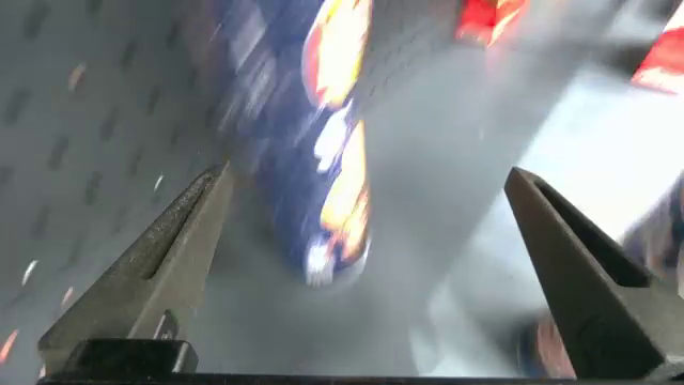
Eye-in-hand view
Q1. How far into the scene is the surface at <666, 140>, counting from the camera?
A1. 30.6 centimeters

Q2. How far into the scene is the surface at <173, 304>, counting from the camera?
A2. 8.4 centimeters

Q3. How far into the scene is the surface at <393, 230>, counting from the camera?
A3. 24.4 centimeters

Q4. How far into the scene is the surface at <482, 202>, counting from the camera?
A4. 25.6 centimeters

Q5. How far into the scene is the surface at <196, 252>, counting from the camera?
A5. 9.7 centimeters

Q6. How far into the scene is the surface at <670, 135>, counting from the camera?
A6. 31.1 centimeters

